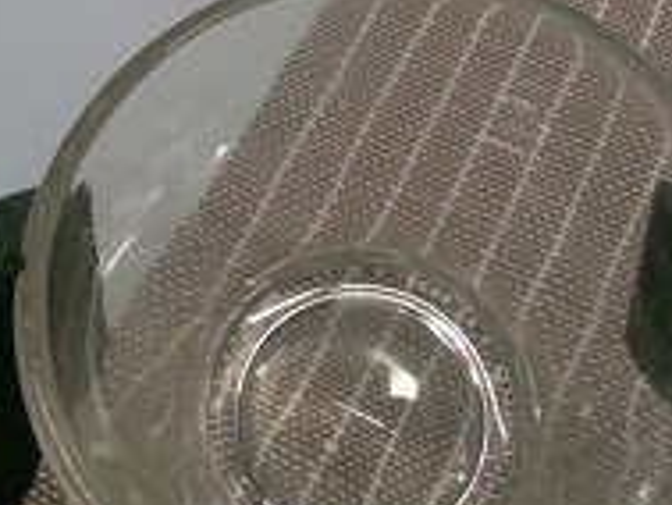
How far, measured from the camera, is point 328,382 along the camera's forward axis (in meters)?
0.14

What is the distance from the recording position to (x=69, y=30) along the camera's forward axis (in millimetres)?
186

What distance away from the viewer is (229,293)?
14.9 cm

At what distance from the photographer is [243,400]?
0.14 meters

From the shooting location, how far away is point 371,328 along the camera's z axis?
0.15 meters

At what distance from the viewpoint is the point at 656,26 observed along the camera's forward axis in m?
0.20

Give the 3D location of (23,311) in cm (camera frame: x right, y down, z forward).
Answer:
(-3.0, 0.5, 7.2)

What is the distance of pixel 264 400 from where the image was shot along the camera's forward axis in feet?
0.47

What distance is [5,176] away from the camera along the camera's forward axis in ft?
0.57

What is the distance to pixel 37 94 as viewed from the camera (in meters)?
0.18
